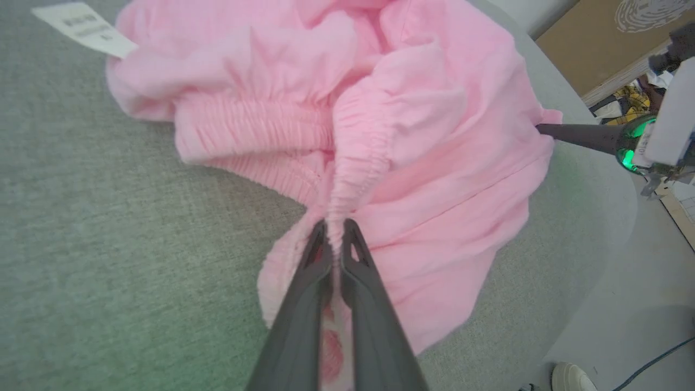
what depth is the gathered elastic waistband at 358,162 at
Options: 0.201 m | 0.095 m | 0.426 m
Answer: 0.095 m
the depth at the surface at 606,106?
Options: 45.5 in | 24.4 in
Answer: 45.5 in
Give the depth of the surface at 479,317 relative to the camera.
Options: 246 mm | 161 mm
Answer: 161 mm
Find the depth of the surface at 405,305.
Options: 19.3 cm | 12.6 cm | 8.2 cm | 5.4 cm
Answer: 12.6 cm
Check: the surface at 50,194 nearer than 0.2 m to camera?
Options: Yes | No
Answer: Yes
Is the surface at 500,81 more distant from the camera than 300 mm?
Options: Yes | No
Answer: No
